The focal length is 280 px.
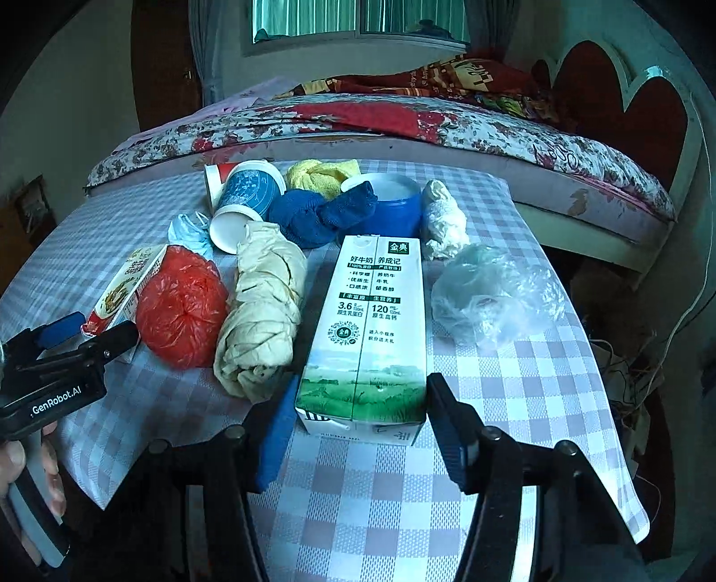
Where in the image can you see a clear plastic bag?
(492, 295)

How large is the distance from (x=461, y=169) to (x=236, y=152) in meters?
0.46

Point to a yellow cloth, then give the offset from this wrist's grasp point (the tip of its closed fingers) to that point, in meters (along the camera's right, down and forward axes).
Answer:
[322,175], offset (-0.044, -0.185, 0.152)

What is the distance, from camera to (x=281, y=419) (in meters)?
0.09

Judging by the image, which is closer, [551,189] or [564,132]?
[551,189]

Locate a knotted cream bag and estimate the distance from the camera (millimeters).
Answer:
(264,308), 129 millimeters

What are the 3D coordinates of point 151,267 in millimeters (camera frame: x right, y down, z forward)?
(-177, -35, 182)

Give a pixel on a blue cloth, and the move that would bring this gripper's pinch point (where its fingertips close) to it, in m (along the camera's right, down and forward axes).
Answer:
(318, 214), offset (-0.035, -0.111, 0.080)

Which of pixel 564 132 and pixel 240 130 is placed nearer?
pixel 240 130

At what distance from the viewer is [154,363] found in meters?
0.16

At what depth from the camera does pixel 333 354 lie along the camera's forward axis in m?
0.12

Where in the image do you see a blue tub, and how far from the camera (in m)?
(393, 201), 0.201 m

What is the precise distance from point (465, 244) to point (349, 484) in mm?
193

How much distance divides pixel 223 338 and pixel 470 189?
1.195 ft

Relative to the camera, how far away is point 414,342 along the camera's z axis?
11.8 cm

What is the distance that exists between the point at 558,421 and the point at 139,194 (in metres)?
0.74

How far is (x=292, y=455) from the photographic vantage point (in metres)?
0.12

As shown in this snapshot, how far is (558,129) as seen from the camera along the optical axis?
0.80m

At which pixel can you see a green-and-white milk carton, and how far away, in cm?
(371, 331), 12.2 cm

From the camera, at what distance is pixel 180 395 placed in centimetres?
14.3

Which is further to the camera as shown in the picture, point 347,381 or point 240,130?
point 240,130

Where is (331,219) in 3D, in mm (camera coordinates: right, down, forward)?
(-22, -68, 203)

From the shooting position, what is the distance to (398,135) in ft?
1.46
